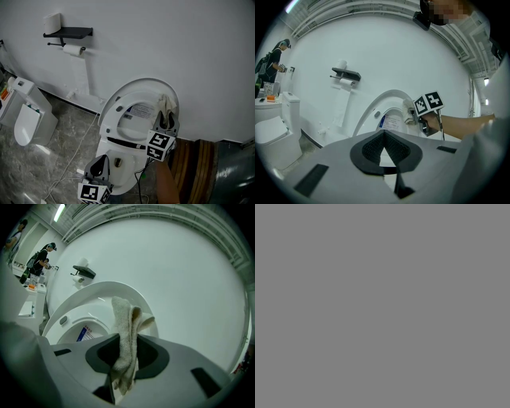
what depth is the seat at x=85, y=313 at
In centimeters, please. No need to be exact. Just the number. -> 14
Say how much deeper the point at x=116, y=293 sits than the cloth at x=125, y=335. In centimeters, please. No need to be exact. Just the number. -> 10
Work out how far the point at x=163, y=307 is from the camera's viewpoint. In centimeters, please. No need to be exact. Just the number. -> 28
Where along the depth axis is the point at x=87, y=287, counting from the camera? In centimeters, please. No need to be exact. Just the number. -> 17
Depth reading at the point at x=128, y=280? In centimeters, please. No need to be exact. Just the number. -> 33
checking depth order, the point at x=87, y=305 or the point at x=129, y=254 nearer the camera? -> point at x=87, y=305
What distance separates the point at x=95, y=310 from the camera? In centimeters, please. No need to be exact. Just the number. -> 15
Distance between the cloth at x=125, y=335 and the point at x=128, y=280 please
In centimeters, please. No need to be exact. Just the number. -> 31
